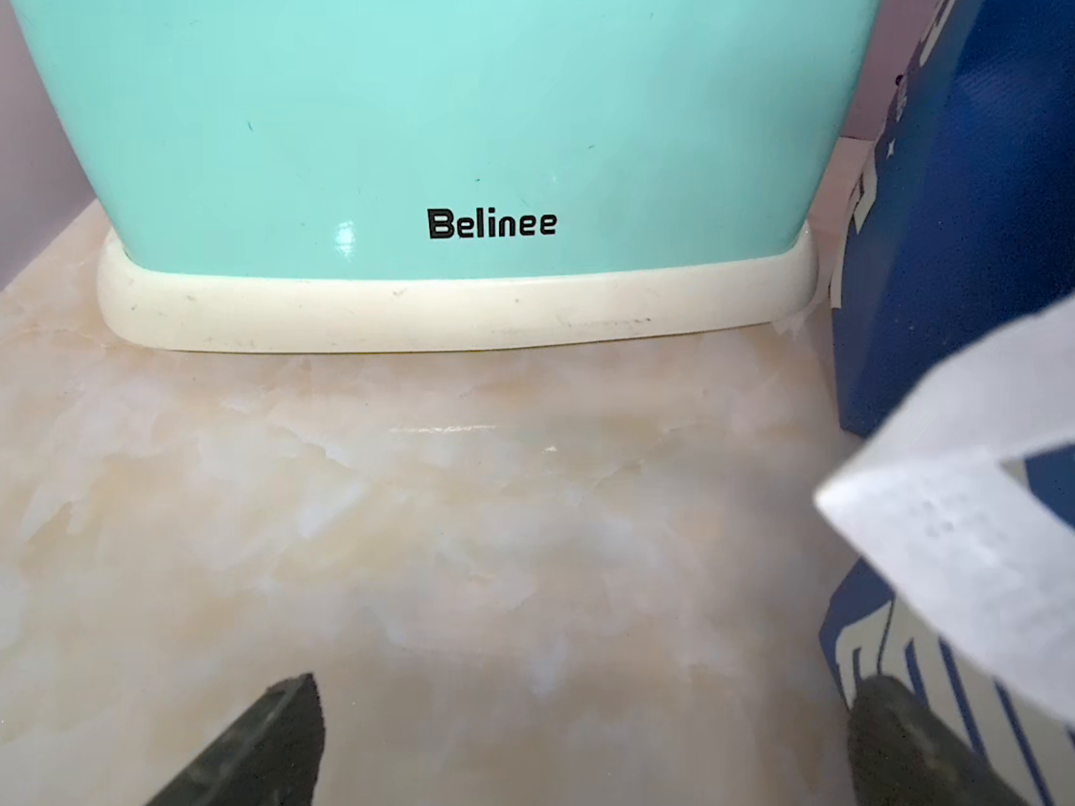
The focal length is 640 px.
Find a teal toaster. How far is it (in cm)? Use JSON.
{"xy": [446, 57], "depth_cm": 17.3}
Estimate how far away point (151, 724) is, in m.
0.16
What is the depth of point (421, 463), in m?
0.21
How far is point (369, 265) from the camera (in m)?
0.21
